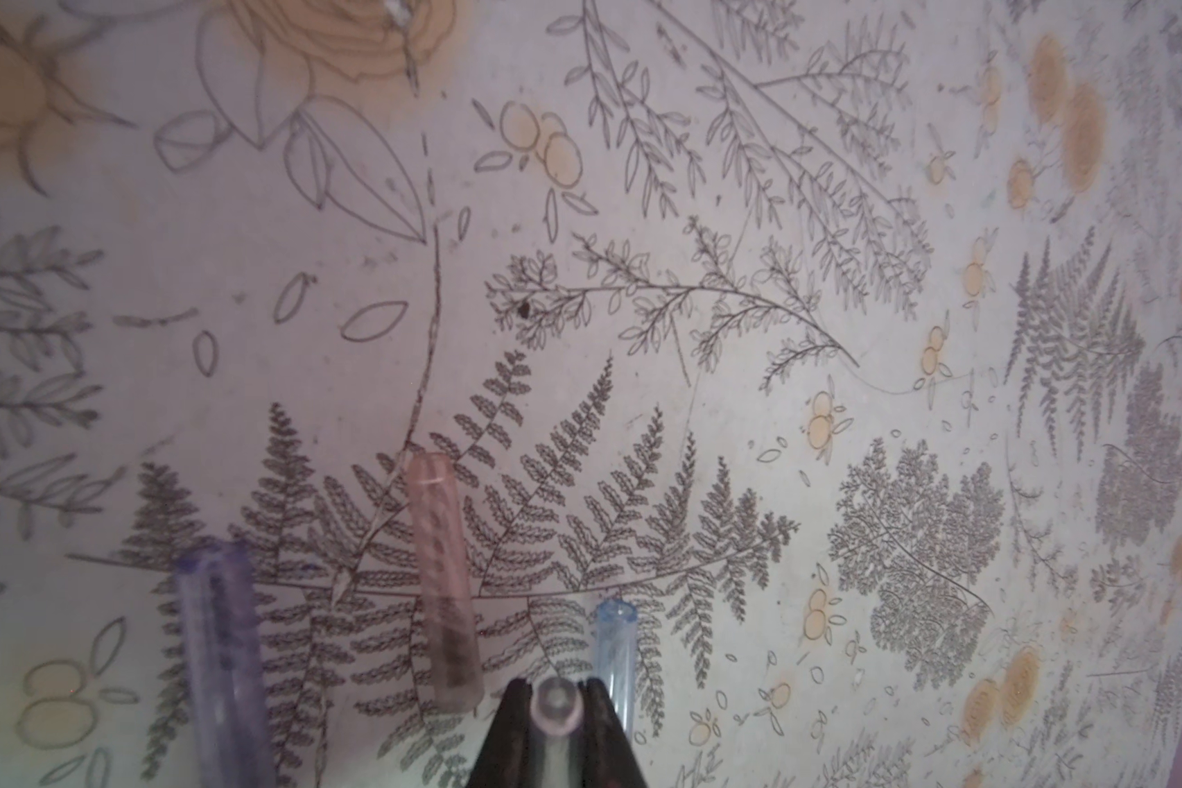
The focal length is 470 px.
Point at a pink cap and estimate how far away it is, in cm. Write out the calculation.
Position in the image: (442, 576)
Edge pixels: (426, 450), (462, 712)
Apparent span = √((462 − 426)² + (712 − 450)²) = 264 px
Actual span ≈ 5.3 cm
Depth = focal length × actual span ÷ apparent span = 470 × 5.3 ÷ 264 = 9.4 cm
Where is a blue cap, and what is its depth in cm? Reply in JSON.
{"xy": [614, 648], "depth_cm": 11.2}
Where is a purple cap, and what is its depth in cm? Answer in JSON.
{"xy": [215, 671], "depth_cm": 7.7}
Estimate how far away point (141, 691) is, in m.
0.073
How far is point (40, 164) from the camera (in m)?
0.062
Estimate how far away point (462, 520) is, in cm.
9.3
